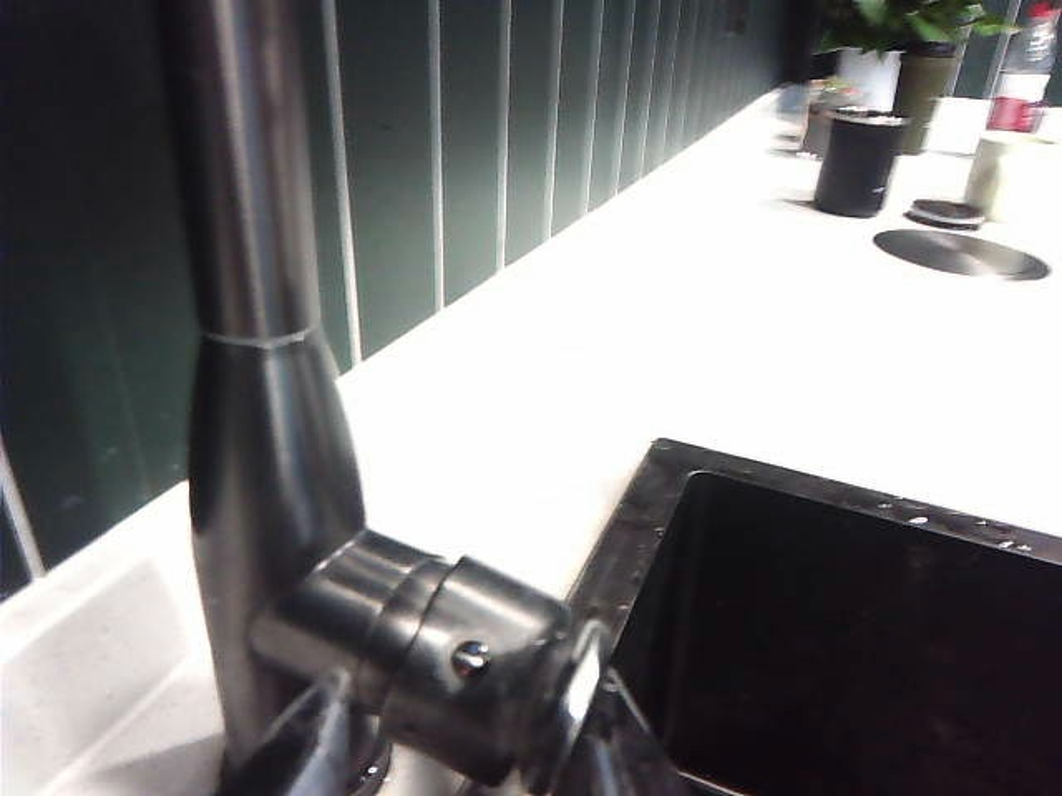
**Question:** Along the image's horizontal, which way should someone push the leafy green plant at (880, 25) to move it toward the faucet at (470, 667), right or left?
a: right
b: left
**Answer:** b: left

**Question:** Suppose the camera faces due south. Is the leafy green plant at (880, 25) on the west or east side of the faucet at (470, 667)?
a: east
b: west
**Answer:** b: west

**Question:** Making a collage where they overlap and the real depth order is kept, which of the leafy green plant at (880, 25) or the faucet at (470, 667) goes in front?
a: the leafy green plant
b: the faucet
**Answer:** b: the faucet

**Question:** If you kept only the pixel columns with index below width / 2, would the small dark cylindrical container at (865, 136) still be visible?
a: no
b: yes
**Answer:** a: no

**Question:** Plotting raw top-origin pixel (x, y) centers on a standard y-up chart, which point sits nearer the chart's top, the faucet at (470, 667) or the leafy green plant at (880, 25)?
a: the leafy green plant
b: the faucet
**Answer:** b: the faucet

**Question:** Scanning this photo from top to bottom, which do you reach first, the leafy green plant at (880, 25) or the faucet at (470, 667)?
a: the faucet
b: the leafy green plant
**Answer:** b: the leafy green plant

